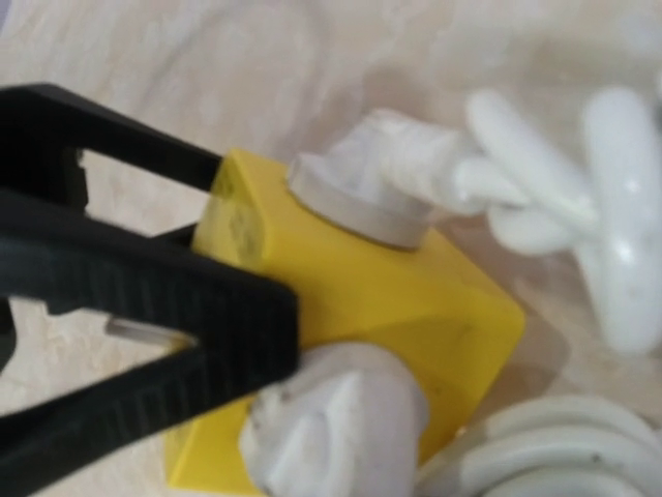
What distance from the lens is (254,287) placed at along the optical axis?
0.076 metres

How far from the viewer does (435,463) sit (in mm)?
119

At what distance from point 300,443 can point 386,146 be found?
0.169ft

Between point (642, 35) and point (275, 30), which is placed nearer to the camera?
point (642, 35)

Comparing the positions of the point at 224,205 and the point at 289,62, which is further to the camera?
the point at 289,62

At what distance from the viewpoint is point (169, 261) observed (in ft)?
0.233

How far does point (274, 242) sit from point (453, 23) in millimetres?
119

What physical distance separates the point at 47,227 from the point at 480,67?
13.3 cm

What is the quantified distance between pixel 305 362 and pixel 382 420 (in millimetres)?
16

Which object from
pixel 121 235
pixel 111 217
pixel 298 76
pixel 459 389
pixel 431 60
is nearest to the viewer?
pixel 121 235

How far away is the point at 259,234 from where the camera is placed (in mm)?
84

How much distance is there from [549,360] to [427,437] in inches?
1.68

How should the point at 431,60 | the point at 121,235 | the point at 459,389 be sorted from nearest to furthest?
the point at 121,235
the point at 459,389
the point at 431,60

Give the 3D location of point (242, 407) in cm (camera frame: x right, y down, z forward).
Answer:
(-1.5, 2.8, 9.2)

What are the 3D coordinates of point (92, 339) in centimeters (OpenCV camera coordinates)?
(-12.6, 4.9, 27.0)

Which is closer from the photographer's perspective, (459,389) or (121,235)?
(121,235)

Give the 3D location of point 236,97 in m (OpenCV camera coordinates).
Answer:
(-0.039, -0.065, 0.221)

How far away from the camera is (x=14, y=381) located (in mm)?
331

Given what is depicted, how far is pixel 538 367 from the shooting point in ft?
0.437

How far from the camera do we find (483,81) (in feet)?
0.501

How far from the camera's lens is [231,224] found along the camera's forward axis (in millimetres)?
102

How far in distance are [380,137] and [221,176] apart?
0.159 ft

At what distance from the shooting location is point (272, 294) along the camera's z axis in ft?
0.250
